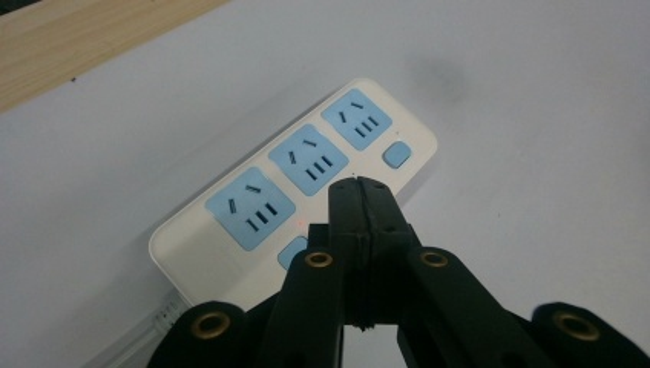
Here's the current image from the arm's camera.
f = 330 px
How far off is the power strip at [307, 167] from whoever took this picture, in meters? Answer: 0.184m
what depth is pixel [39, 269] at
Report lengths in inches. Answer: 6.6in
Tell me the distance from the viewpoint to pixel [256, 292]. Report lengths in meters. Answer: 0.156m
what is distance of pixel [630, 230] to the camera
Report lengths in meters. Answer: 0.247m
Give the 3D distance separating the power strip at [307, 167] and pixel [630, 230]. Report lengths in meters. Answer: 0.250m
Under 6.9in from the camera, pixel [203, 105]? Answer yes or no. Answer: No
